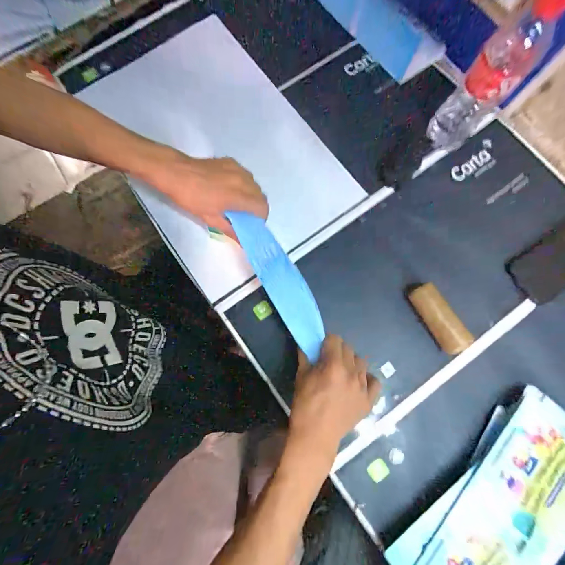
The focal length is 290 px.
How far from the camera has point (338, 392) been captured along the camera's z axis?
0.309 metres

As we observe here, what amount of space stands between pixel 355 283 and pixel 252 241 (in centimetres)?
21.1

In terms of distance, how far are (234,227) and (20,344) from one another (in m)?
0.234

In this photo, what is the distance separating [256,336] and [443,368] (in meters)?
0.292

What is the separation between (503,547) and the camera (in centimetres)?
36.9

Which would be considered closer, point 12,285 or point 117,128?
point 12,285

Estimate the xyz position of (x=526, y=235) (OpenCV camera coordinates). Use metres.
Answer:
(0.428, -0.083, 0.511)

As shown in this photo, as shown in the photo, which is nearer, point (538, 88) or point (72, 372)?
point (72, 372)

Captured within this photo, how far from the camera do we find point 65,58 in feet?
1.793

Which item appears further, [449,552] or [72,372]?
[449,552]

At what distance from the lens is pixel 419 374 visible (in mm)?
439

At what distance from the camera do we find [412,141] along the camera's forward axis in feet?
2.107

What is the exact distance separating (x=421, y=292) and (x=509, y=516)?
0.307 metres

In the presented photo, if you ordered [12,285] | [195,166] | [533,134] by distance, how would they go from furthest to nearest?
1. [533,134]
2. [195,166]
3. [12,285]

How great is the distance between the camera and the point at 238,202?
355mm

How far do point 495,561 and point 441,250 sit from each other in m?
0.430

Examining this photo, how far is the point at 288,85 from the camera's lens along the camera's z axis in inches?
23.36

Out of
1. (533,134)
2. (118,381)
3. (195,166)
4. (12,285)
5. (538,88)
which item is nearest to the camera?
(12,285)

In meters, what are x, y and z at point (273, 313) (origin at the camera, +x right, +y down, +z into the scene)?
(-0.014, 0.049, 0.461)

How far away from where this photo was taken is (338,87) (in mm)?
615

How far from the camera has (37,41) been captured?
0.528m

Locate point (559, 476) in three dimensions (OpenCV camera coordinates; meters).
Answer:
(0.369, 0.258, 0.389)

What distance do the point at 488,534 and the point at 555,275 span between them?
1.340 feet
